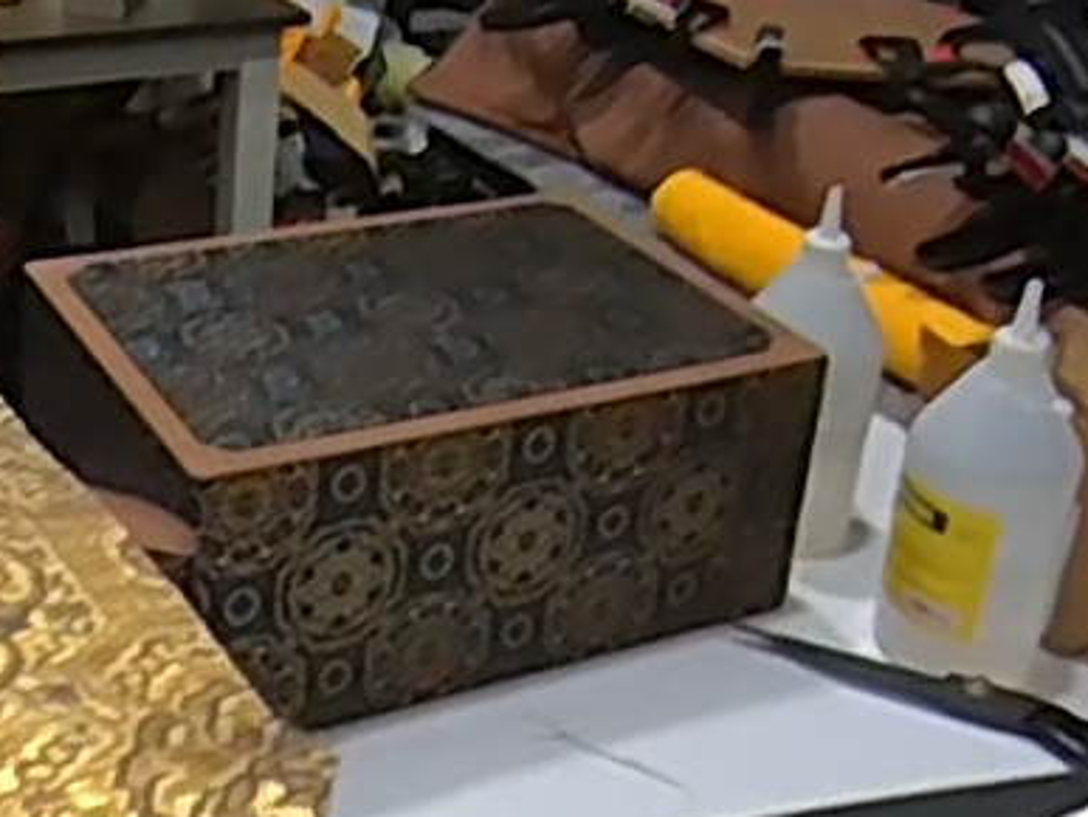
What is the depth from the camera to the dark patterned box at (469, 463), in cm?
86.9
